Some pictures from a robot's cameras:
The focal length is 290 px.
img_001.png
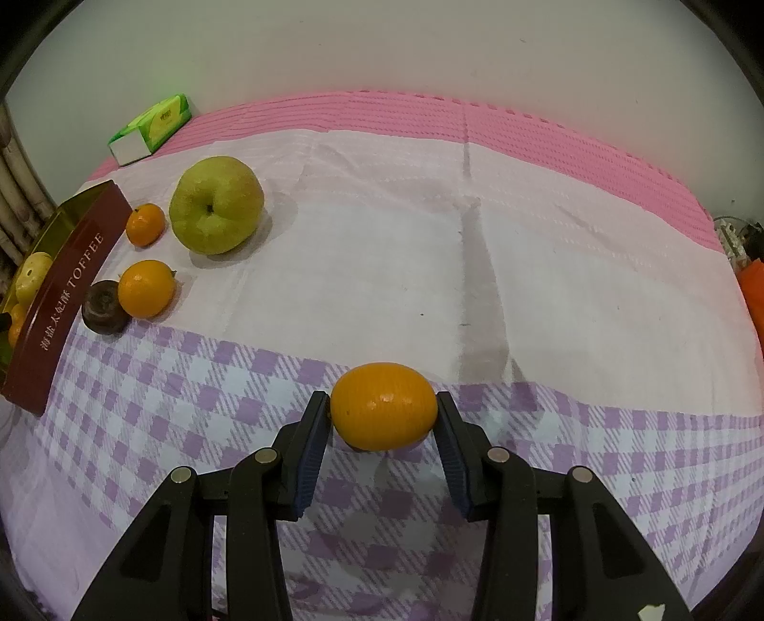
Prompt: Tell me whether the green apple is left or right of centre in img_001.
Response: Left.

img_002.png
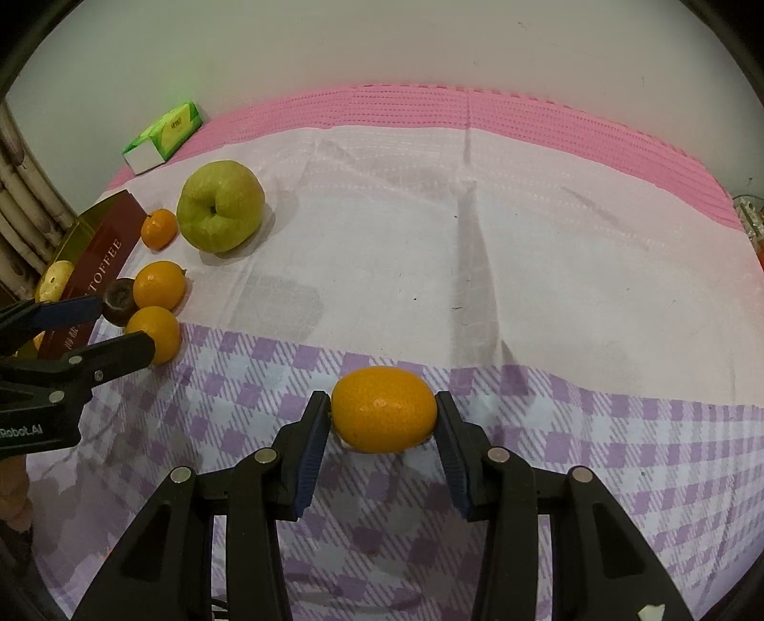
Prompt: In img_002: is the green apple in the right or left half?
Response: Left.

